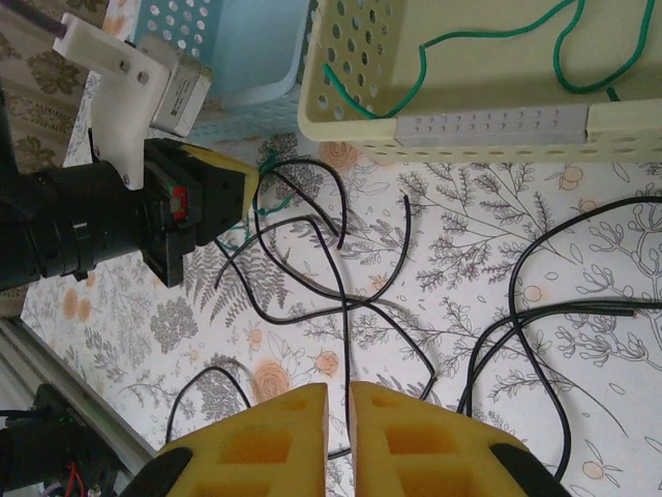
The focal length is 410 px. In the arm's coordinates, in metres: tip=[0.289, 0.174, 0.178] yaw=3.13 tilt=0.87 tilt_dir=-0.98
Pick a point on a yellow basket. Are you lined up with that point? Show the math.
Yellow basket: at (498, 129)
Spot straight below the gripper: (498, 366)
Gap right in the image ≈ 0.029 m
Gap up in the image ≈ 0.097 m
Image right, in the arm's axes = (cos(yaw), sin(yaw)) = (cos(3.13), sin(3.13)) = (-1.000, 0.012)
Image up, in the arm's axes = (-sin(yaw), cos(yaw)) = (-0.012, -1.000)
Move = gap right × image right + gap up × image up = 0.029 × (-1.000, 0.012) + 0.097 × (-0.012, -1.000) = (-0.030, -0.097) m
New position = tip + move = (0.289, 0.174) + (-0.030, -0.097) = (0.259, 0.077) m
Distance to move = √((-0.030)² + (-0.097)²) = 0.102 m
Lined up (within 0.02 m)? 0.102 ≥ 0.02, so no
